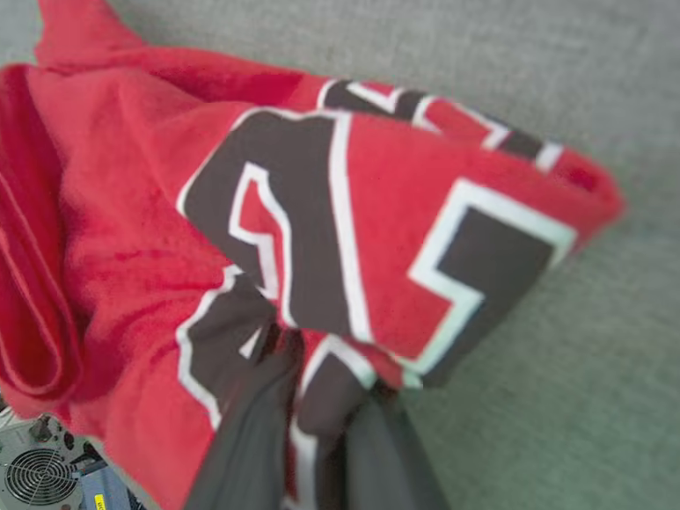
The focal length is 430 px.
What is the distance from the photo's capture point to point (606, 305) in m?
0.099

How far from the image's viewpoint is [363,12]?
4.87 inches

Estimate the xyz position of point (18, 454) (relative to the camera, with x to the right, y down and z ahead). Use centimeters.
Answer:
(-62.2, 38.6, 76.2)

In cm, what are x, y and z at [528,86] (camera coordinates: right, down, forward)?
(4.4, -3.9, 10.5)

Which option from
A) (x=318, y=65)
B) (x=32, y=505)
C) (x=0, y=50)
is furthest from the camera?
(x=32, y=505)

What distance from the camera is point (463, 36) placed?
11.2 cm

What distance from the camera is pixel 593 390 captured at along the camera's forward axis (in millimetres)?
100

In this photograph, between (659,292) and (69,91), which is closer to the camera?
(659,292)

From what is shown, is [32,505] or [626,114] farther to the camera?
[32,505]

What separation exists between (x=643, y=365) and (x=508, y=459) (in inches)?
1.51

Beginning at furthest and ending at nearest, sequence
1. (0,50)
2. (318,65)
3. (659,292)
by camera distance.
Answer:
(0,50), (318,65), (659,292)

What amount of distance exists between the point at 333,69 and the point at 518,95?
5.1 centimetres

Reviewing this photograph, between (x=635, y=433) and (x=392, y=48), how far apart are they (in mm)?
111

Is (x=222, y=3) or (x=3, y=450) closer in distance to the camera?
(x=222, y=3)

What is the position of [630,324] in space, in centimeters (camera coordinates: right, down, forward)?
(6.3, 1.5, 9.7)

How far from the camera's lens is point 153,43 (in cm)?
16.3

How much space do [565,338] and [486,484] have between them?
0.143 ft

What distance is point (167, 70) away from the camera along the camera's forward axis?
13.0 cm

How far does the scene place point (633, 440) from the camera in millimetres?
97

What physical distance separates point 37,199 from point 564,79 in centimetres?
15.6

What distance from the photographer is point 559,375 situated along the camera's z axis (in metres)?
0.103

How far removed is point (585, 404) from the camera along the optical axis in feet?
0.332

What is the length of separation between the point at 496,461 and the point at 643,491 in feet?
0.102
